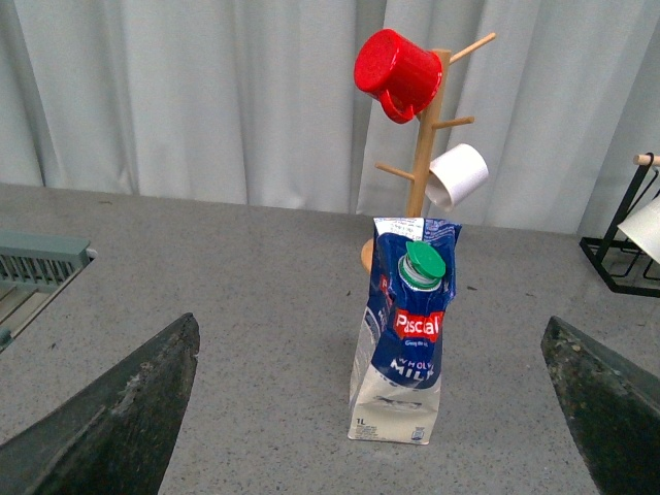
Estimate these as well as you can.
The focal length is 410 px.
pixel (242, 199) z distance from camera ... 0.739 meters
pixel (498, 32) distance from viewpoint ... 0.546 meters
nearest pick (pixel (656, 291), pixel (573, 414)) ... pixel (573, 414)
